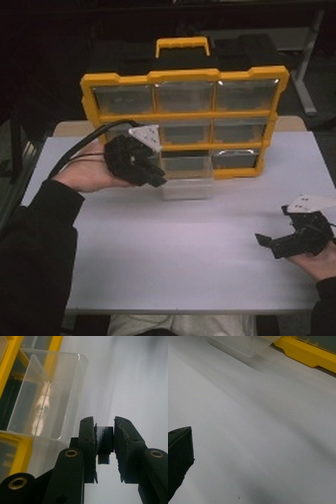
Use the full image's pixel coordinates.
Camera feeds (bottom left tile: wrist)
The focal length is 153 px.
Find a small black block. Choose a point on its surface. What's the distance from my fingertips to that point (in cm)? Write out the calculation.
Where the fingertips would meet: pixel (104, 430), depth ≈ 11.4 cm
Small black block: pixel (103, 439), depth ≈ 9.4 cm
Forward = object depth - fingertip depth = 9.4 - 11.4 = -2.0 cm
Right of the fingertips ≈ -0.2 cm
Down from the fingertips ≈ 0.4 cm
Straight-line distance = √(forward² + right² + down²) = √((-2.0)² + (-0.2)² + 0.4²) = 2.0 cm
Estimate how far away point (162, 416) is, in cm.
27.6
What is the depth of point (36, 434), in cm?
28.6
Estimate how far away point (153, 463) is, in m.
0.064
